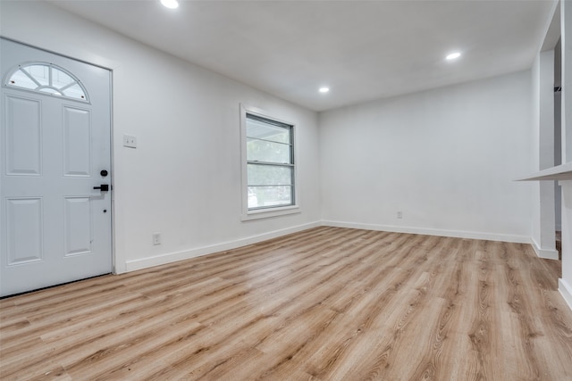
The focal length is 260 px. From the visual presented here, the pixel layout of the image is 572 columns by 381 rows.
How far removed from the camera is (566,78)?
1.86 metres

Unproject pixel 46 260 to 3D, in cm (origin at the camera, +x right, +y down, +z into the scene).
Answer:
(-210, 62, 223)

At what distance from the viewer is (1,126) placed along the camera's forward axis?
2.02 metres

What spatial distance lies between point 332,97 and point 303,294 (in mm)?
3805

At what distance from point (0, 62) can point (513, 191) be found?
19.7ft

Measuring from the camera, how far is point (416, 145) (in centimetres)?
458

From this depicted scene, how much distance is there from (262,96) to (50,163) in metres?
3.01

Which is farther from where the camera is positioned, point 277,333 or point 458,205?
point 458,205

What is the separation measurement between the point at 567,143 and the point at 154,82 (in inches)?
150

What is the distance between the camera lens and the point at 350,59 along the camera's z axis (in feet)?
10.8

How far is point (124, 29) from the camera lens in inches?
103

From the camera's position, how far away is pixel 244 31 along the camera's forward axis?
2.68 metres

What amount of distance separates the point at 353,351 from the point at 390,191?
394 centimetres

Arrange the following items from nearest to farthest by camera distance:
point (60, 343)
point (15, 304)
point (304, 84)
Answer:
point (60, 343) → point (15, 304) → point (304, 84)

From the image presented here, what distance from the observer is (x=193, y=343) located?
144 centimetres

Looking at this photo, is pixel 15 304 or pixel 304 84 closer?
pixel 15 304

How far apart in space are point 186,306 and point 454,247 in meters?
3.50

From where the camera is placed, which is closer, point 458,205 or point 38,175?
point 38,175

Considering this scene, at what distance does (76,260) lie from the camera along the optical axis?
7.86 feet

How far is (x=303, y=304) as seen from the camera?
190 centimetres

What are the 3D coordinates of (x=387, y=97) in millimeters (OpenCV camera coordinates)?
(1920, -1760, 4828)

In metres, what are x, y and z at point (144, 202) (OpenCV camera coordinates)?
(-1.55, 0.13, 2.80)

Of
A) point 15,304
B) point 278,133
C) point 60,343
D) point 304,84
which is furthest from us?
point 278,133
